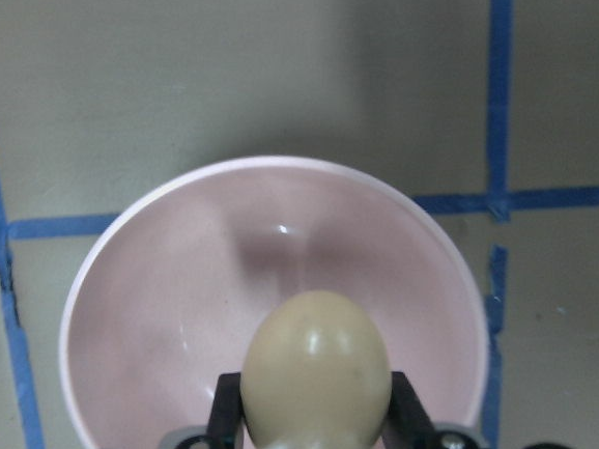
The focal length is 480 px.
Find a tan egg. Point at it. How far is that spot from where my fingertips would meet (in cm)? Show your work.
Where the fingertips would meet: at (310, 402), depth ~ 16.0 cm
Tan egg: at (314, 377), depth ~ 13.5 cm
Forward = object depth - fingertip depth = 13.5 - 16.0 = -2.5 cm
Right of the fingertips ~ -0.1 cm
Down from the fingertips ~ -1.6 cm
Straight-line distance = sqrt(forward**2 + right**2 + down**2) = sqrt((-2.5)**2 + (-0.1)**2 + (-1.6)**2) = 3.0 cm
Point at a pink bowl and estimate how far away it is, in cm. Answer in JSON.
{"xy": [189, 290], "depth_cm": 21.9}
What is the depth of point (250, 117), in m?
0.222
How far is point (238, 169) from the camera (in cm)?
18.2
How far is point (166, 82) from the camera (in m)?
0.219
